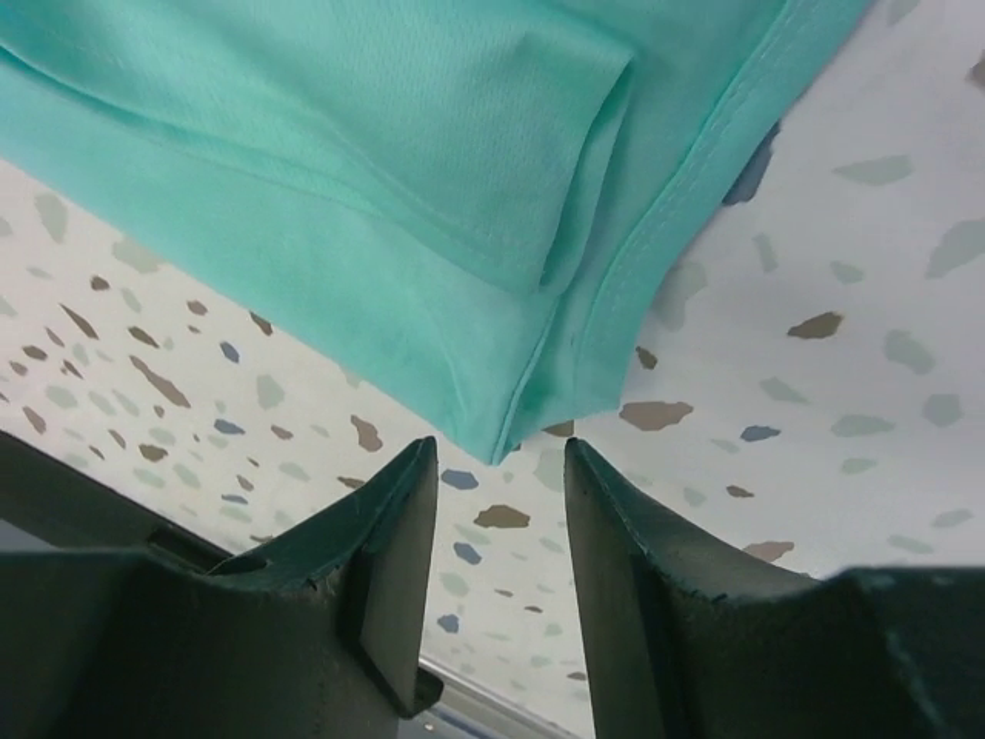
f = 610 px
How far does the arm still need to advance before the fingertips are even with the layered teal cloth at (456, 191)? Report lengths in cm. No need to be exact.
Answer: Looks like 3 cm.
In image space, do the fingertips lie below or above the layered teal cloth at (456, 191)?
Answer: In the camera image, the fingertips are below the layered teal cloth at (456, 191).
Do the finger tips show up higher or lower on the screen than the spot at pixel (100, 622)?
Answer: In the 2D image, the finger tips appear higher than the spot at pixel (100, 622).
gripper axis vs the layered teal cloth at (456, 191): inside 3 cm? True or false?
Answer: False
